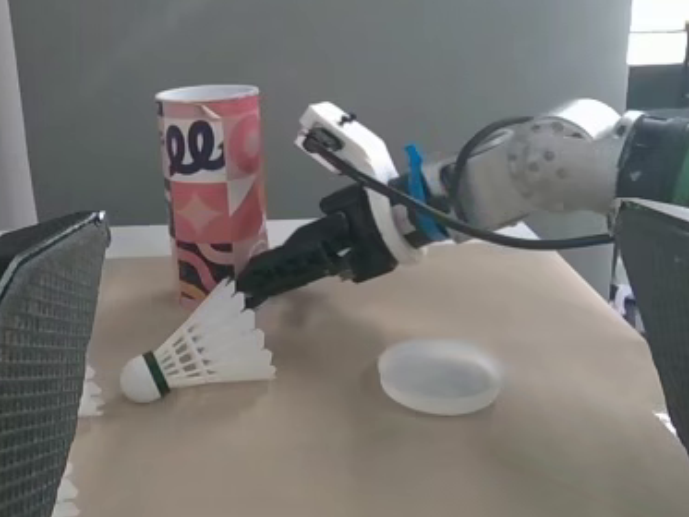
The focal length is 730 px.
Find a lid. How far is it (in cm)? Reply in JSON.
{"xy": [440, 379], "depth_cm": 40.3}
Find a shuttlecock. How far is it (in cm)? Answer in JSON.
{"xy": [202, 349], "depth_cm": 40.1}
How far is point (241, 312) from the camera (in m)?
0.430
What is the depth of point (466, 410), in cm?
37.3
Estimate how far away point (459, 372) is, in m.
0.412
